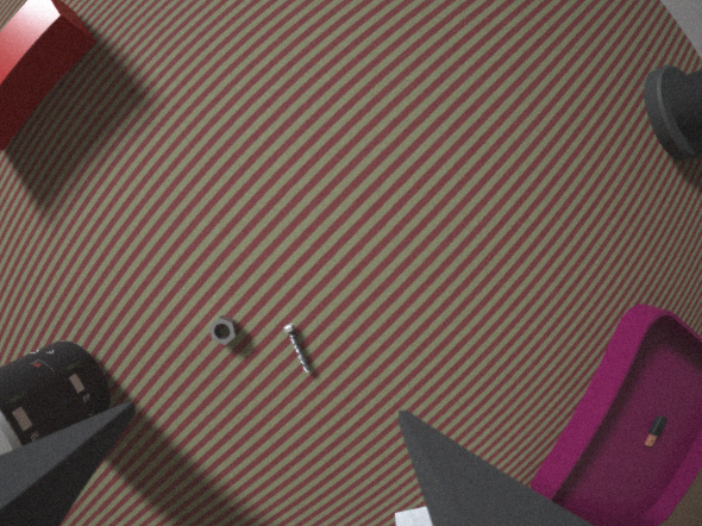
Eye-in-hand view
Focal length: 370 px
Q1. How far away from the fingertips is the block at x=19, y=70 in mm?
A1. Roughly 283mm.

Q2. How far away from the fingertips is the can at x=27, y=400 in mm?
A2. Roughly 154mm.

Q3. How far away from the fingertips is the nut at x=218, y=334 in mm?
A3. Roughly 118mm.

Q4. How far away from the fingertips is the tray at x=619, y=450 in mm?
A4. Roughly 350mm.

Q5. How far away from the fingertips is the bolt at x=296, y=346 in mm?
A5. Roughly 109mm.

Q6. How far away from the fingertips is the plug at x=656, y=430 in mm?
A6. Roughly 383mm.

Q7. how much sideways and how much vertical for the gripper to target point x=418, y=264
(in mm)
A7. 86mm right and 43mm up to line up with point x=418, y=264.

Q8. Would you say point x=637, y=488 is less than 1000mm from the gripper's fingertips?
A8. yes

